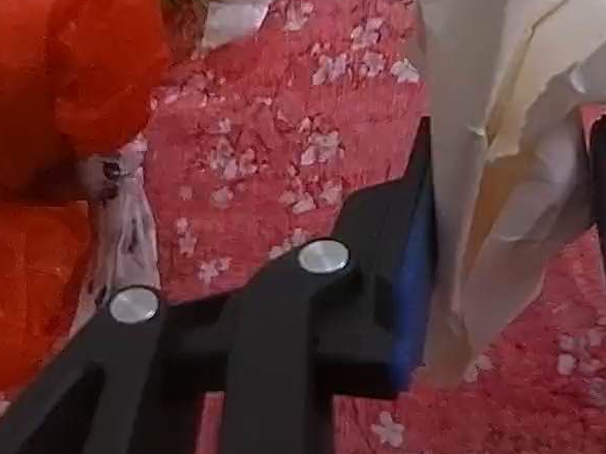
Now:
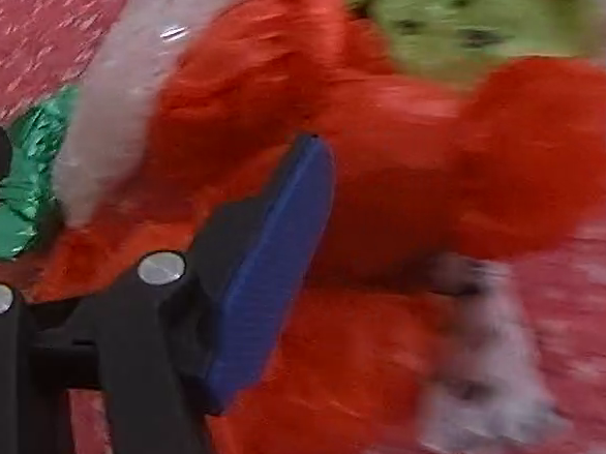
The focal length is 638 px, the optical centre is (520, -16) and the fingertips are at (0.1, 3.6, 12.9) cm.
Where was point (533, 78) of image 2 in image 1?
out of view
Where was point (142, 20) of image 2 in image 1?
out of view
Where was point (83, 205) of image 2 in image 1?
out of view
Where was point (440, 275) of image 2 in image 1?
[88, 182]
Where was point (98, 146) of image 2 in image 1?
out of view
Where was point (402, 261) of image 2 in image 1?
[36, 166]
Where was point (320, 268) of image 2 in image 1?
out of view
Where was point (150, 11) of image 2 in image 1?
out of view
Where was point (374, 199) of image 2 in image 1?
out of view
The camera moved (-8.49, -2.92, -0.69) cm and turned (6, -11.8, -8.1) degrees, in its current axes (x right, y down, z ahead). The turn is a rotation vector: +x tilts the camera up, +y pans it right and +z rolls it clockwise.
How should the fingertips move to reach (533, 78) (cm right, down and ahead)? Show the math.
In image 1: out of view, so can't triangulate
Depth ≈ 17.3 cm
Right of the camera = (x - centre x) · depth / focal length = (533 - 520) · 17.3 / 638 = 0.4 cm
Down from the camera = (y - centre y) · depth / focal length = (78 - (-16)) · 17.3 / 638 = 2.5 cm
From the fingertips = (right, down, depth) - fingertips = (0.4, 2.5, 17.3) - (0.1, 3.6, 12.9) = (0.3, -1.1, 4.4) cm
Between the fingers? no
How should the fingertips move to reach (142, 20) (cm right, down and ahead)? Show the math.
In image 1: out of view, so can't triangulate
Depth ≈ 22.7 cm
Right of the camera ≈ -15.5 cm
Down from the camera ≈ 1.4 cm
From the fingertips = (right, down, depth) - fingertips = (-15.5, 1.4, 22.7) - (0.1, 3.6, 12.9) = (-15.6, -2.2, 9.8) cm
Between the fingers? no
